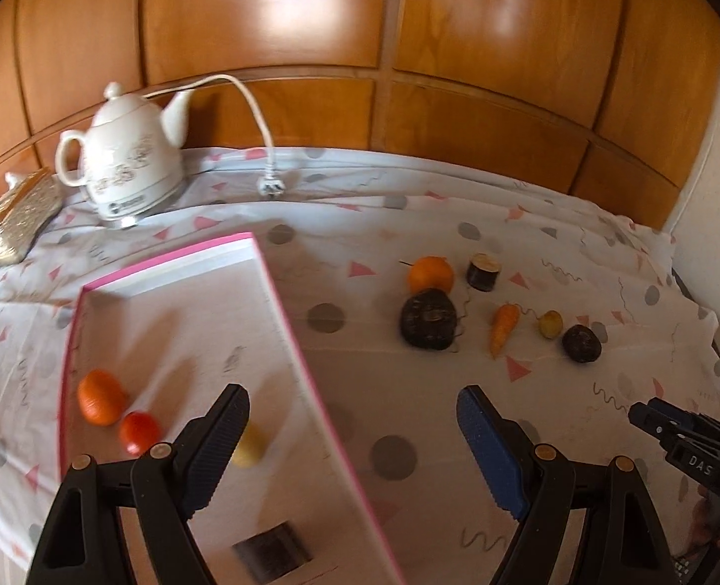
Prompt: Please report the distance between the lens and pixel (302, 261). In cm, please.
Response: The camera is 28.6 cm from pixel (302, 261).

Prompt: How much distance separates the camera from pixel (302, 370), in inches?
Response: It's roughly 7.1 in from the lens.

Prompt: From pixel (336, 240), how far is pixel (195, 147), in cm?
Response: Estimated: 32.6 cm.

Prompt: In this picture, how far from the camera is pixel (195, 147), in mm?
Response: 413 mm, roughly.

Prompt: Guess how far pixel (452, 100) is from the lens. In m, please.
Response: About 0.376 m.

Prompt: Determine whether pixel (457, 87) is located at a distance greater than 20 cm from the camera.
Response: yes

